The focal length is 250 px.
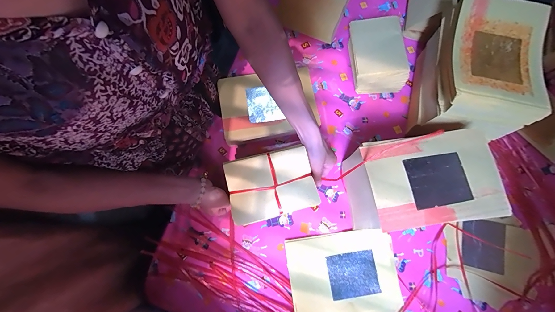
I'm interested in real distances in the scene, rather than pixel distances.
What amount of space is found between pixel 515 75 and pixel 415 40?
0.978ft

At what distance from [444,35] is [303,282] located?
0.604 metres

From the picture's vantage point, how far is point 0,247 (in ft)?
1.026

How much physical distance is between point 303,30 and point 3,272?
0.736 metres

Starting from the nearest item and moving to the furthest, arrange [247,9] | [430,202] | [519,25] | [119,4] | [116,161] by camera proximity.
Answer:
[119,4], [247,9], [116,161], [430,202], [519,25]

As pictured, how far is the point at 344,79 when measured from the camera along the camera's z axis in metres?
0.659

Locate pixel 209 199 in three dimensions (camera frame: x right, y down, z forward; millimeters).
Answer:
(-126, 82, 455)

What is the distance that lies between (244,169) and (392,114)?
0.424 m

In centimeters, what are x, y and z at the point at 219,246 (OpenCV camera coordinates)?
(-12.9, 20.0, 54.2)

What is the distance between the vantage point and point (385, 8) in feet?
2.349

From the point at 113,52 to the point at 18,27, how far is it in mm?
63

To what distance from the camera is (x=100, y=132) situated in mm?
252

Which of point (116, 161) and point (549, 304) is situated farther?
point (549, 304)

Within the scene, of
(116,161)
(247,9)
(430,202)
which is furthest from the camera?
(430,202)

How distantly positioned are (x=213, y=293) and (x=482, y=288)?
57.2 centimetres

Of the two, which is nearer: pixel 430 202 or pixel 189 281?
pixel 430 202

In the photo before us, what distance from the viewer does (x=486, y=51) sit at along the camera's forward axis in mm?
473

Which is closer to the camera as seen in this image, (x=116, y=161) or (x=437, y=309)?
(x=116, y=161)

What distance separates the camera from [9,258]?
318mm

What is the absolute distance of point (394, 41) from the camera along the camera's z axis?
1.864 ft

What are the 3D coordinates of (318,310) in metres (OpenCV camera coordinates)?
(0.084, 0.321, 0.508)

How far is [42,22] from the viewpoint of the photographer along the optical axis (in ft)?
0.534

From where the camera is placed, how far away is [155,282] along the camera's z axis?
0.524 metres
